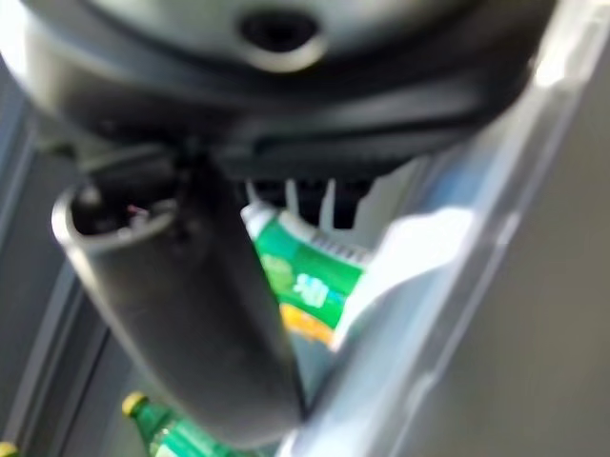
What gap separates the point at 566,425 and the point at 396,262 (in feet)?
0.317

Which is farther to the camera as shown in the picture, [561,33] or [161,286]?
[561,33]

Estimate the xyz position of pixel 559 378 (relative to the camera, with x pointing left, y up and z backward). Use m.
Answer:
(-0.064, -0.035, -0.071)

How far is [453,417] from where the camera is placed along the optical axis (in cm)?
10.6

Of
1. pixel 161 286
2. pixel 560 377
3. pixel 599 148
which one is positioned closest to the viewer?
pixel 161 286

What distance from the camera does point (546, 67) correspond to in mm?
81

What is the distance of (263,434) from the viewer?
0.079 meters

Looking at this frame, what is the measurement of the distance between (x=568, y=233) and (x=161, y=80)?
0.101 meters

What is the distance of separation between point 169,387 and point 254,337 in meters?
0.022

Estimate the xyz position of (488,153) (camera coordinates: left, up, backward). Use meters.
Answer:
(-0.051, 0.023, -0.079)

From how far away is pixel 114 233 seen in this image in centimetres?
5.3

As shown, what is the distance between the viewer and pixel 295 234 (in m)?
0.151

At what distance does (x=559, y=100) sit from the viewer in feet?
0.264

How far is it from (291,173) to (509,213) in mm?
49

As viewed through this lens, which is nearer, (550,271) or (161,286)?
(161,286)

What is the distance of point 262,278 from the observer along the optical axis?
0.066 metres

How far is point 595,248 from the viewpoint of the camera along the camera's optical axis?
2.89 inches

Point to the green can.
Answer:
(311,275)
